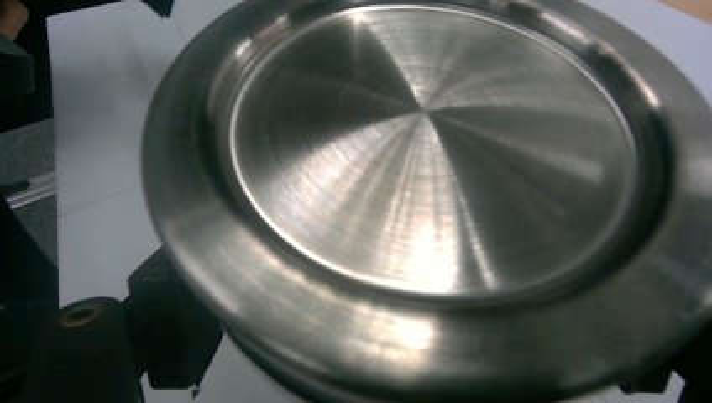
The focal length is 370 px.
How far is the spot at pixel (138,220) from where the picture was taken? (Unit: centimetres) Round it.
21
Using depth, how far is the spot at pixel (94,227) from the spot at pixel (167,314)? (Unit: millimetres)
180
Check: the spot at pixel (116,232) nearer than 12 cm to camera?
No.
